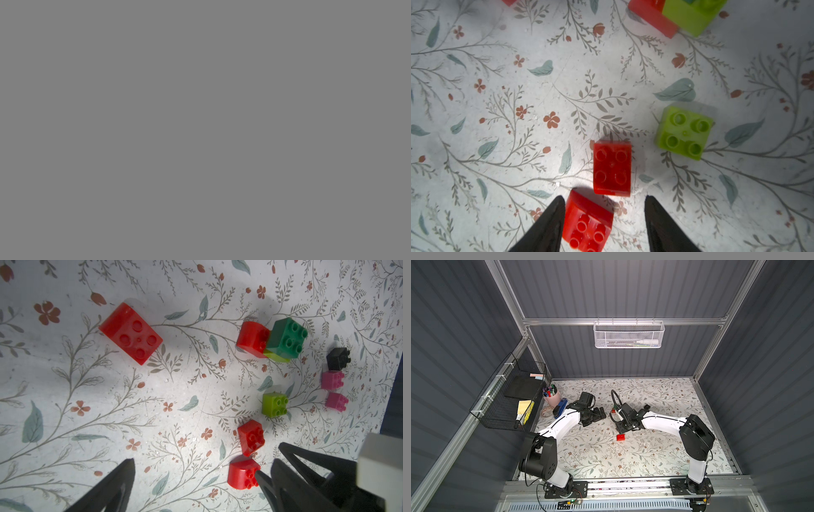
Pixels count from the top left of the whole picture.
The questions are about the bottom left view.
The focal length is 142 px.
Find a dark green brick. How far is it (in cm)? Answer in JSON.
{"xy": [286, 337], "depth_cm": 15.3}
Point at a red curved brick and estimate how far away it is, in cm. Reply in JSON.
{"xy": [253, 339], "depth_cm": 18.2}
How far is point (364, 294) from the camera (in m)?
0.305
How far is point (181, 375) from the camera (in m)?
0.171
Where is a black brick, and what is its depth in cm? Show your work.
Location: (338, 358)
Edge pixels: (337, 347), (339, 370)
Size in pixels = √((339 - 337)² + (370 - 347)²) = 23 px
True size ≈ 4.4 cm
Distance from the camera = focal length · true size / size in pixels = 142 · 4.4 / 23 = 27.2 cm
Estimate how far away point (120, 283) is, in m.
0.134
